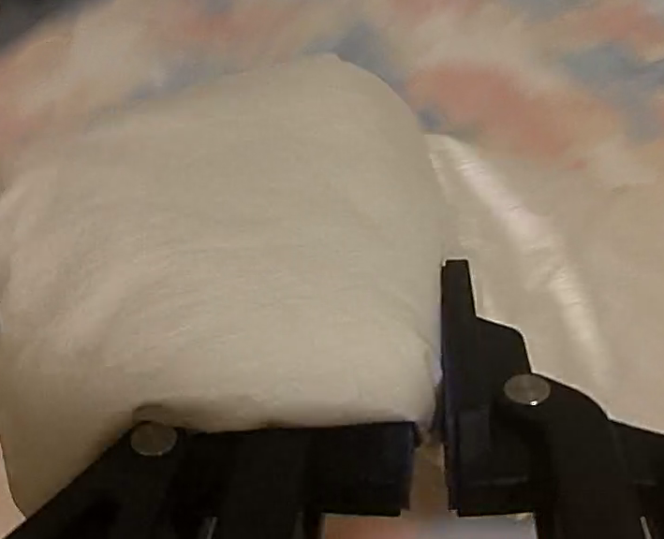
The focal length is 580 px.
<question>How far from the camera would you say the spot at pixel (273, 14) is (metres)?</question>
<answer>0.487 metres</answer>
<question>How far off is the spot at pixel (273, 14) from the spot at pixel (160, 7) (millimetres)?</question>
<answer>112 millimetres</answer>
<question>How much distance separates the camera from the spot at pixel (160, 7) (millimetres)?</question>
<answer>488 millimetres</answer>
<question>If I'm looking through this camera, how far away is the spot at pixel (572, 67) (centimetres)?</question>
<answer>46.9 centimetres</answer>
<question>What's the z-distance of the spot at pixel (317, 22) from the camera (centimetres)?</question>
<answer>48.3 centimetres</answer>
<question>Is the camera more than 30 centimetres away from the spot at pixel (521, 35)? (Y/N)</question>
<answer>Y</answer>
